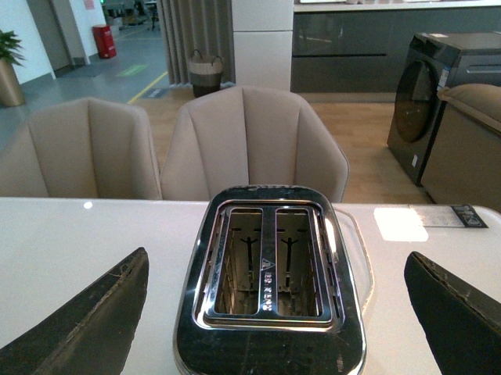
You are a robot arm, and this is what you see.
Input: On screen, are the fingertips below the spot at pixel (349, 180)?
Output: yes
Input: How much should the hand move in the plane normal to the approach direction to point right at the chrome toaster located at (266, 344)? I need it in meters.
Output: 0.004 to the right, 0.144 down
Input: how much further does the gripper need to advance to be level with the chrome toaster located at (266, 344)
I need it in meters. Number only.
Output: 0.066
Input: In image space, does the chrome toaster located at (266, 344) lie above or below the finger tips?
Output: below
